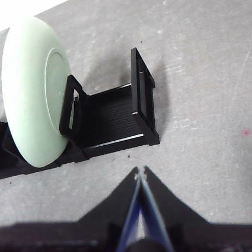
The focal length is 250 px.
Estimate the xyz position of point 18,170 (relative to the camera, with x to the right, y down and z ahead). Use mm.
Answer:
(-175, 73, 430)

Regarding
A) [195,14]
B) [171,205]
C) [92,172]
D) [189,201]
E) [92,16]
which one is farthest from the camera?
[92,16]

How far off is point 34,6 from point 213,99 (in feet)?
2.061

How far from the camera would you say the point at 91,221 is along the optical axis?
0.258 ft

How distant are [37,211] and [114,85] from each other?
9.29 inches

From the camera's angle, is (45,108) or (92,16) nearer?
(45,108)

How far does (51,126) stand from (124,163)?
11.2 centimetres

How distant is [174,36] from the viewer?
1.480 ft

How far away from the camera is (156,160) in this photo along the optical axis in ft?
1.121

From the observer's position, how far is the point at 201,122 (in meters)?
0.340

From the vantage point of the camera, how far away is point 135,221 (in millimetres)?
106

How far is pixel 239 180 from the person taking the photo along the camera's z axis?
0.923 feet

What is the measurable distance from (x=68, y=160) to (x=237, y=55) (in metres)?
0.300

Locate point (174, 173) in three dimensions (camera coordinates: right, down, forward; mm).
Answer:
(61, 60, 321)

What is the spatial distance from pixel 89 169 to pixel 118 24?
1.082ft

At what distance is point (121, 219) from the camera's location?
8.1cm

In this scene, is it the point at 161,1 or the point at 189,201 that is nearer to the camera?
the point at 189,201

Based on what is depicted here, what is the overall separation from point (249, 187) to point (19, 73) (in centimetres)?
27.0

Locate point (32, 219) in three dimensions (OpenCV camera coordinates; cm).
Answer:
(-13.6, 13.5, 38.3)

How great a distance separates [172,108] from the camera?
1.224ft

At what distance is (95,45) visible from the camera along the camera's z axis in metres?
0.548

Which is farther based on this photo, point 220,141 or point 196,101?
point 196,101

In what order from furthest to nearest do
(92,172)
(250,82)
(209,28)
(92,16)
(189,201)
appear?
(92,16) → (209,28) → (92,172) → (250,82) → (189,201)
